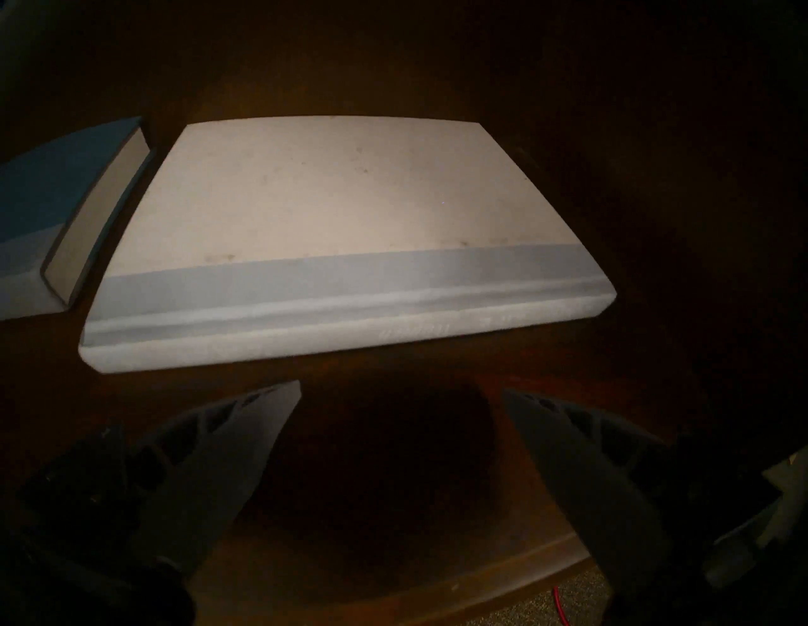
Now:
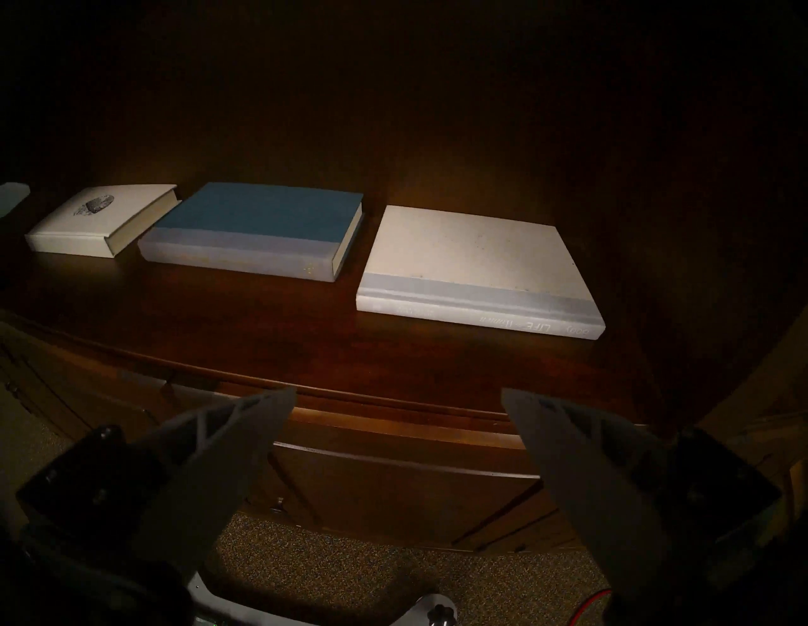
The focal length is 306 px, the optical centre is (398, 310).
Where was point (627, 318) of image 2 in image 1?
[625, 261]
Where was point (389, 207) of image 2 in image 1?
[189, 129]
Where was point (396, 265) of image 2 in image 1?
[178, 244]
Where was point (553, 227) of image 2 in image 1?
[478, 125]
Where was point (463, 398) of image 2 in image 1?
[372, 568]
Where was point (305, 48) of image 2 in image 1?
out of view
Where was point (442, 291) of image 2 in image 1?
[281, 285]
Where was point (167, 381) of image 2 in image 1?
out of view
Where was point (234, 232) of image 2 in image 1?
out of view
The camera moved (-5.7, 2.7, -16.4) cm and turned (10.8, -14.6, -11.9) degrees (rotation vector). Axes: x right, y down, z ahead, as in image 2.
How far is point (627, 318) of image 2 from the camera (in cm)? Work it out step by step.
Match in image 1: (625, 261)
Lens distortion: too large to triangulate
Depth by eye ≈ 30.6 cm
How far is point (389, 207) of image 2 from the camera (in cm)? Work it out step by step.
Match in image 1: (189, 129)
Lens distortion: too large to triangulate
Depth by eye ≈ 41.7 cm
